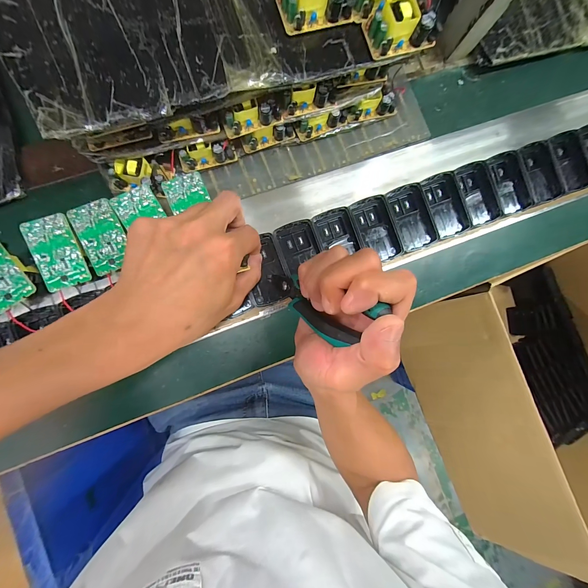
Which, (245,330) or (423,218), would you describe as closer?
(423,218)

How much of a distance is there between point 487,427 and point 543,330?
36.6cm

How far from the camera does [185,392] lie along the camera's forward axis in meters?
0.322

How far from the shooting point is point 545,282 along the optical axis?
2.125 feet

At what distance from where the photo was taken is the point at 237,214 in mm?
226

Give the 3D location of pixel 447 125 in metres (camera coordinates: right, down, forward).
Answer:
(0.207, -0.227, 0.357)

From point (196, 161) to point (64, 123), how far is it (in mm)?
116

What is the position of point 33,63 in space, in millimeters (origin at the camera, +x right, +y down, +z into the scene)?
(-209, -185, 212)

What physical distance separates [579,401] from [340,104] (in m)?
0.840

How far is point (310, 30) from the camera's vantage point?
0.773 feet

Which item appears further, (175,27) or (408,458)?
(408,458)

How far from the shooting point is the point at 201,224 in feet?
0.588

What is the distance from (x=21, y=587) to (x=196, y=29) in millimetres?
625

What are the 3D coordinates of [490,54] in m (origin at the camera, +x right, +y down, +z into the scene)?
(0.256, -0.312, 0.345)

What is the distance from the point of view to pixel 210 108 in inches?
10.14

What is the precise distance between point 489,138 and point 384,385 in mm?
983

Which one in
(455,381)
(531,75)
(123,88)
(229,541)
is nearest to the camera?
(123,88)

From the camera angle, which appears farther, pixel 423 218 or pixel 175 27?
pixel 423 218

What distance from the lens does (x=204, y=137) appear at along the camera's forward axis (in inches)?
11.05

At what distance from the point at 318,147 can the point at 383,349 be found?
28.0 cm

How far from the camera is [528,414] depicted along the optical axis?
38.9 cm

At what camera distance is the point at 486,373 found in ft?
1.402

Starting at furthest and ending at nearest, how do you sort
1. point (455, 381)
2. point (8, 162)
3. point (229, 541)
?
point (455, 381)
point (8, 162)
point (229, 541)
